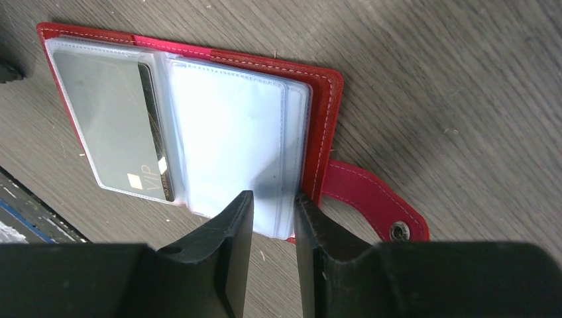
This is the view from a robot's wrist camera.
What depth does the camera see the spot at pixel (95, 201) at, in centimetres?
23.6 cm
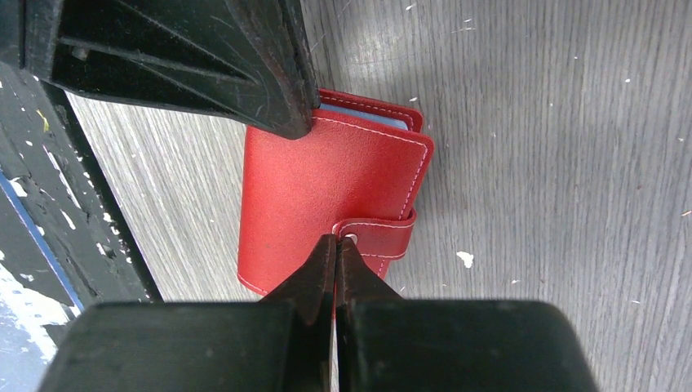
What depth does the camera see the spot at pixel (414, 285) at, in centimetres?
18.8 cm
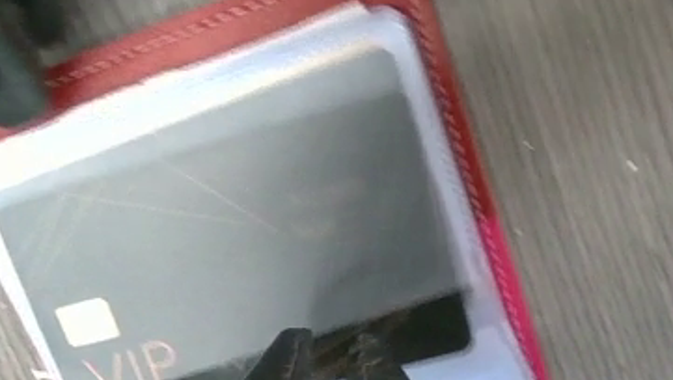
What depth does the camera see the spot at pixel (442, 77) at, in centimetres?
15.9 cm
